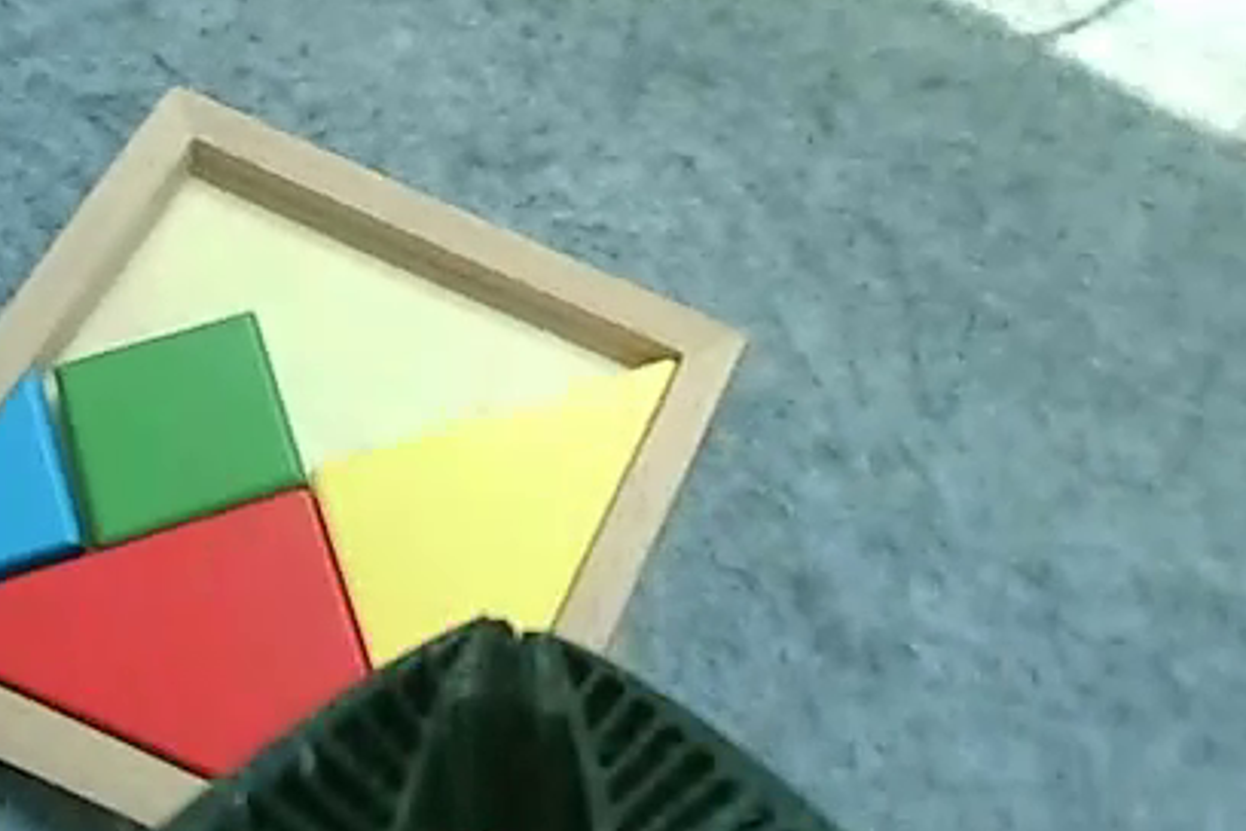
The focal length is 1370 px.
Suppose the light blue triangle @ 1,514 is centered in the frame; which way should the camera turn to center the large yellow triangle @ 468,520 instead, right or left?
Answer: right
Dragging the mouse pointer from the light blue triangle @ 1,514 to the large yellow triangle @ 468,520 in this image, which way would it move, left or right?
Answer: right
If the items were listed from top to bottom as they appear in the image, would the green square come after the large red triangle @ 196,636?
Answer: no
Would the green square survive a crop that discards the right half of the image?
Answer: yes
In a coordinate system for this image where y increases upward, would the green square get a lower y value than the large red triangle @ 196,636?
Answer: no
